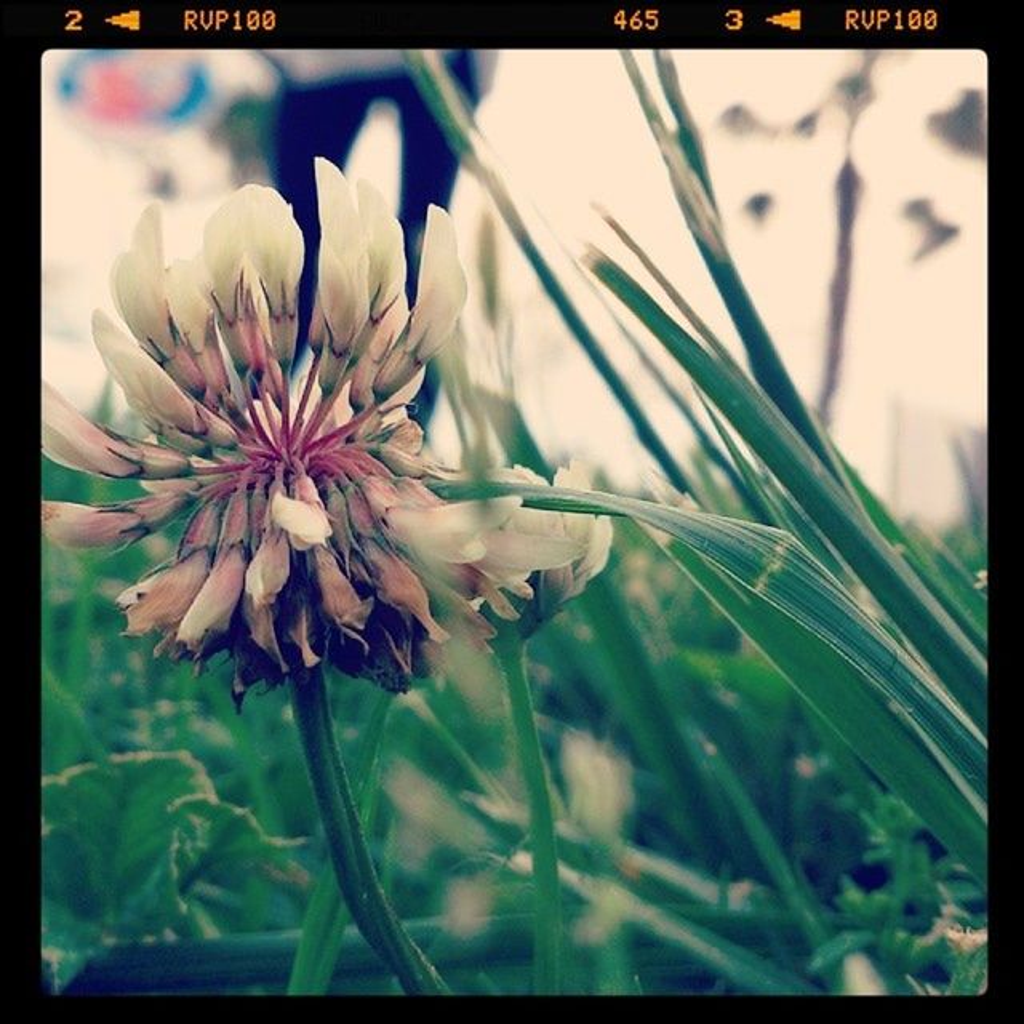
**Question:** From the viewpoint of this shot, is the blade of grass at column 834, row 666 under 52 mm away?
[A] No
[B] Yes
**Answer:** A

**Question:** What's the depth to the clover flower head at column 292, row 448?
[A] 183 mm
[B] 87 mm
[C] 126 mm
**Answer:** B

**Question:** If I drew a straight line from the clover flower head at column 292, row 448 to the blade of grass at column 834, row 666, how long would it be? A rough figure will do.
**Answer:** 27 mm.

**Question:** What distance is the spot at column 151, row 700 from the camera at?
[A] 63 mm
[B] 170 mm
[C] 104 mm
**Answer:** C

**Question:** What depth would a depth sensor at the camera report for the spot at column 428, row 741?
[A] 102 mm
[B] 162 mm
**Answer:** A

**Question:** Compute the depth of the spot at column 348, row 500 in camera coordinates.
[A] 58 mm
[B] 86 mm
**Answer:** B

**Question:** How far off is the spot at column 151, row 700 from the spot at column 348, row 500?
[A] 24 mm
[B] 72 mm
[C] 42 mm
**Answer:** A

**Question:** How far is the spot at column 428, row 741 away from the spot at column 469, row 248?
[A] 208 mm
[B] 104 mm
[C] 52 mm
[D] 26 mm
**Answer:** D

